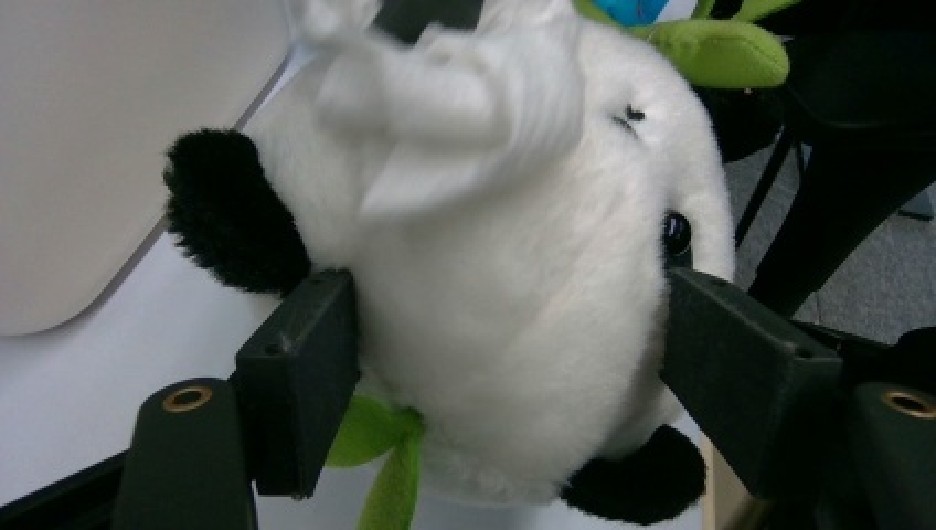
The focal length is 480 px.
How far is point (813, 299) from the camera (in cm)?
100.2
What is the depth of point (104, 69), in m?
0.193
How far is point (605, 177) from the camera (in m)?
0.079
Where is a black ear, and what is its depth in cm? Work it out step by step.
Pixel: (232, 226)
Opposite edges: (184, 135), (266, 289)
Span in the image = sqrt((266 - 184)**2 + (289 - 135)**2) = 174 px
True span ~ 3.1 cm
Depth = focal length * true span / span in the image = 480 * 3.1 / 174 = 8.6 cm
